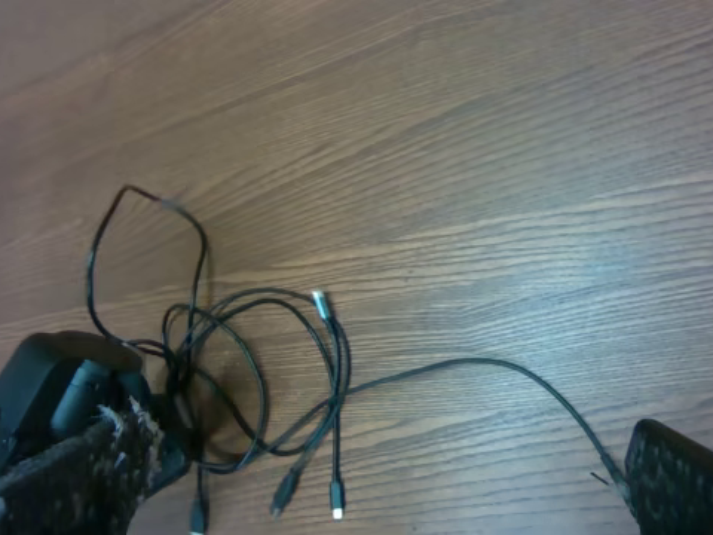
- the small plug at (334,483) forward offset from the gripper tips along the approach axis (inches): 9.4
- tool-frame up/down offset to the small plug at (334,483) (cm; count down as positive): 28.7
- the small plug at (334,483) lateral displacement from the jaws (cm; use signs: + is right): -5.6
